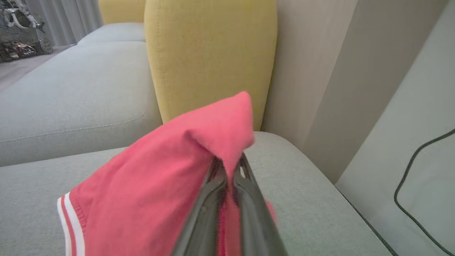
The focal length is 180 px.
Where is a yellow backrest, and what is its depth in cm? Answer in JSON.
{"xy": [209, 53], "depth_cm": 37.6}
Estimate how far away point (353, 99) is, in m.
0.387
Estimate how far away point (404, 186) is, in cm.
41.4
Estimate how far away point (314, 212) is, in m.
0.256
